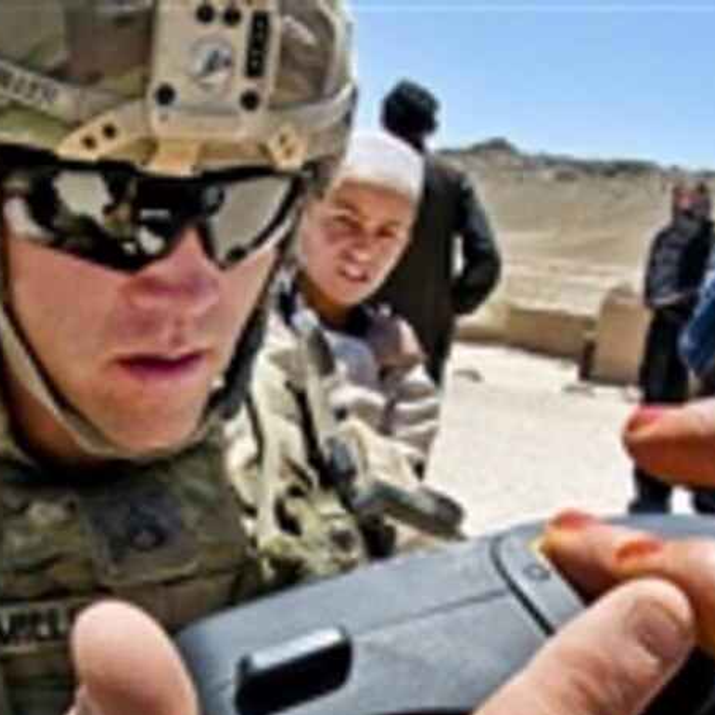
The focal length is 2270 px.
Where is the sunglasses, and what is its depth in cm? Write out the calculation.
Location: (143, 208)
Opposite edges: (2, 197), (295, 217)
Size in pixels = sqrt((295 - 2)**2 + (217 - 197)**2) = 294 px
Actual size ~ 14.0 cm
Distance = focal length * actual size / size in pixels = 2270 * 14.0 / 294 = 108.1 cm
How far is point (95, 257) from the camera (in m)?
1.077
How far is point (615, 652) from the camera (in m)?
0.790
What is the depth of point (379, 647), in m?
0.860
